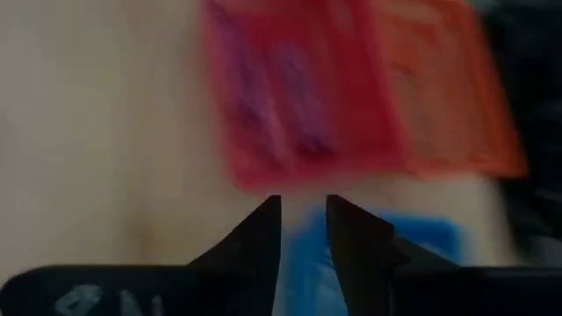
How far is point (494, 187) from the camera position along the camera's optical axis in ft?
1.075

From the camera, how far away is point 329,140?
0.216 m

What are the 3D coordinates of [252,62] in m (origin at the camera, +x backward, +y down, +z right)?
(-0.210, -0.072, -0.023)

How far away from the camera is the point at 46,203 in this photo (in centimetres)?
14.4

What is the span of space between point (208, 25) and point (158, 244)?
152 millimetres

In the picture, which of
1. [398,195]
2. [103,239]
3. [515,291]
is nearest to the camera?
[515,291]

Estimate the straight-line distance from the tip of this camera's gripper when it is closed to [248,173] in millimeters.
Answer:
89

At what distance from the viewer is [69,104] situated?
0.157 m

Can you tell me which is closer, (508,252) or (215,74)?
(215,74)

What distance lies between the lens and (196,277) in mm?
34

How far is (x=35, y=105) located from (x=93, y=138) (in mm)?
31

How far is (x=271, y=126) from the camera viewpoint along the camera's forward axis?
20.6 cm

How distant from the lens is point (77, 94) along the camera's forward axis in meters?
0.160

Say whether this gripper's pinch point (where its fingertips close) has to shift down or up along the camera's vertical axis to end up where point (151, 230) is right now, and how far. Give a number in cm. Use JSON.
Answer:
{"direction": "down", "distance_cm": 2.1}

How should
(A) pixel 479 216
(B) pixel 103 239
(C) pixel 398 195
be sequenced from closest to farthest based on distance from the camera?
(B) pixel 103 239 < (C) pixel 398 195 < (A) pixel 479 216

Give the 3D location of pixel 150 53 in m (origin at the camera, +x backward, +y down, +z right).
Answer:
(-0.183, -0.069, -0.086)

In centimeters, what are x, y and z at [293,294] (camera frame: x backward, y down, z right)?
(-19.1, 9.0, 0.7)

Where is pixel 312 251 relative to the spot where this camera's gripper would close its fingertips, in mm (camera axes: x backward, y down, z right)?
(-94, 46, 11)

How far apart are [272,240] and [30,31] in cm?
18.5

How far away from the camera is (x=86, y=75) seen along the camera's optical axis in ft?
0.537

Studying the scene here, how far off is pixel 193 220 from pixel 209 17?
0.474 feet

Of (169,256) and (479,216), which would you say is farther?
(479,216)

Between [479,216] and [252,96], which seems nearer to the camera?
[252,96]

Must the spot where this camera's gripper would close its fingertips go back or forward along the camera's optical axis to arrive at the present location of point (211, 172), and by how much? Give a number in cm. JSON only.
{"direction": "forward", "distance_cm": 7.5}

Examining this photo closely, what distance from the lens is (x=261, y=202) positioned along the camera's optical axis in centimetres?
19.7

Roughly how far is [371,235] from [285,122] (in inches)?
5.76

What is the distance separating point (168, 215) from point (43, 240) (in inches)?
2.31
